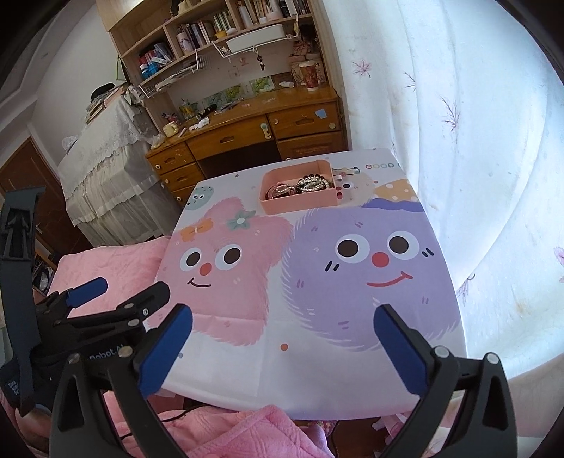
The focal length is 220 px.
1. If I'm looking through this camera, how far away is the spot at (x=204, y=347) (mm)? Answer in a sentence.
Relative to the camera, the spot at (x=204, y=347) sits at a depth of 352 mm.
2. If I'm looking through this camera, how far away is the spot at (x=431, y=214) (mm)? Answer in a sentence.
Relative to the camera, the spot at (x=431, y=214) sits at a depth of 361 mm.
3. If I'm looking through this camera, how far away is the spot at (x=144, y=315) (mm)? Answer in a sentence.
Relative to the camera, the spot at (x=144, y=315) sits at a depth of 119 mm.
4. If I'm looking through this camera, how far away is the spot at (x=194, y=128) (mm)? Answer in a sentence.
Relative to the camera, the spot at (x=194, y=128) sits at a depth of 1031 mm.
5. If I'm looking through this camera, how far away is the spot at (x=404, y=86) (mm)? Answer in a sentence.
Relative to the camera, the spot at (x=404, y=86) sits at a depth of 315 mm.
